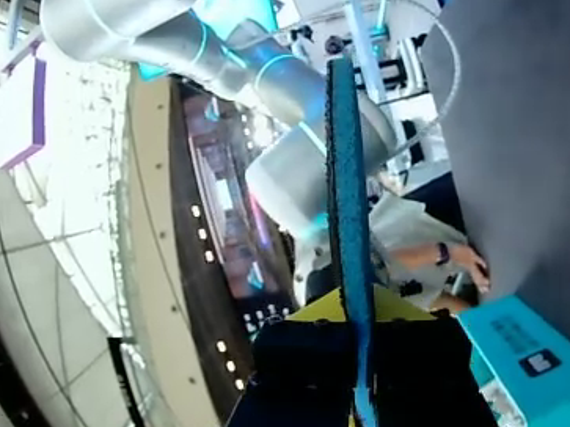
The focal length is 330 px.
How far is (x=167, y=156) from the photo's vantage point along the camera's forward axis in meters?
5.949

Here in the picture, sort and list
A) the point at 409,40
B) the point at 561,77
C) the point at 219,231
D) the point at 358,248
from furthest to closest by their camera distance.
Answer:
the point at 219,231
the point at 409,40
the point at 561,77
the point at 358,248

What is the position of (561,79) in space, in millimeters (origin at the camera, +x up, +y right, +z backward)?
(146, 309, -257)

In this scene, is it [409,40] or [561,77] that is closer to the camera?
[561,77]

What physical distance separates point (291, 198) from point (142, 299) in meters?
6.476

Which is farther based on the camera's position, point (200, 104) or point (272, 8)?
point (200, 104)

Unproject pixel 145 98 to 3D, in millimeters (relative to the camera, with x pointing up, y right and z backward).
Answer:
(2143, -2932, -6037)

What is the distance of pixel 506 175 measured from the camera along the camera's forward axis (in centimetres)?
49.3

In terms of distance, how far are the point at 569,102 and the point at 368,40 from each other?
221.2cm

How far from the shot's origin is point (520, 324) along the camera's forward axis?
475mm

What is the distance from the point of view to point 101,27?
0.254 meters

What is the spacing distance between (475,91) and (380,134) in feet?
1.108

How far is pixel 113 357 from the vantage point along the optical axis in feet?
16.186

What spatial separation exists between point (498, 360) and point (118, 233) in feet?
21.137

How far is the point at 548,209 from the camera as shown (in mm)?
372

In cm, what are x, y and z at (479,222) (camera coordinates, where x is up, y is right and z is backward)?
(-3.5, 47.2, -71.9)

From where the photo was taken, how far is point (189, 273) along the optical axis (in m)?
6.270

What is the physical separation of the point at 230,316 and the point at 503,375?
7245 mm

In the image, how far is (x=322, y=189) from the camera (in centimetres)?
35.3

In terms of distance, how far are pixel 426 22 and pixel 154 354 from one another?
6.820 meters

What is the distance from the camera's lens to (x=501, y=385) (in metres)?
0.365

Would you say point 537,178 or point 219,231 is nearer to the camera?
point 537,178

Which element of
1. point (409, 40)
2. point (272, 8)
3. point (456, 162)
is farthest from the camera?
point (409, 40)
